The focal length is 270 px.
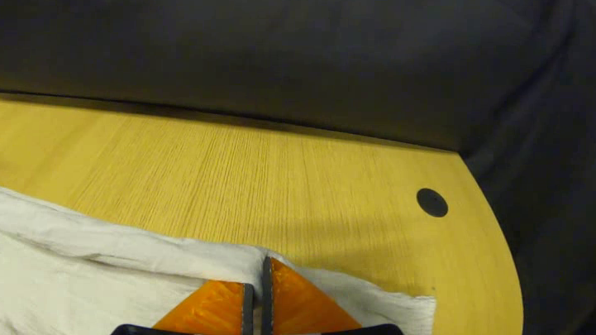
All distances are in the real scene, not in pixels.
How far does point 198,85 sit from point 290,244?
0.232m

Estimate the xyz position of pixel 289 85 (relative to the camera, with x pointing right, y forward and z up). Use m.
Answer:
(-0.008, 0.303, 0.111)

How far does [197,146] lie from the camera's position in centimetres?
30.9

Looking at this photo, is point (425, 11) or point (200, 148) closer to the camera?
point (425, 11)

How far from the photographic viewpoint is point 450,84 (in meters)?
0.309

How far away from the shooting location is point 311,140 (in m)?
0.374

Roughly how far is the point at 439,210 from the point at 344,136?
0.188 meters

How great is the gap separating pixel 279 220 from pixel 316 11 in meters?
0.240

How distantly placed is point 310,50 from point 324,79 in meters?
0.048

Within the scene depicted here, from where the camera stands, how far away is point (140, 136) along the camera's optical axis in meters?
0.295

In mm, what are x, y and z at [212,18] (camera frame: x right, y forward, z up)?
(-81, 216, 169)

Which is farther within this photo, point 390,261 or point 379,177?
point 379,177

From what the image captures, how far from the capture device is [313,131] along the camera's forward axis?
1.279ft

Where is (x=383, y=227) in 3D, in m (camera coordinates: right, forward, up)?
(0.098, 0.281, -0.077)

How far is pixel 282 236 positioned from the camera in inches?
9.70

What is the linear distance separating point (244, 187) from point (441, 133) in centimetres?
33.6

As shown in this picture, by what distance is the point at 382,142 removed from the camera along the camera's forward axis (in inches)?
16.22

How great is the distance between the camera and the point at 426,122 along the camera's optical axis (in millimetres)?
374

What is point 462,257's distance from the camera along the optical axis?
26.7 centimetres

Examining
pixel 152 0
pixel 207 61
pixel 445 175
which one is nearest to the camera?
pixel 152 0

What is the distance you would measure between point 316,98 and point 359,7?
0.144 m

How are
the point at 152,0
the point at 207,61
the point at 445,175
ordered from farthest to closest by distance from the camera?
the point at 445,175, the point at 207,61, the point at 152,0
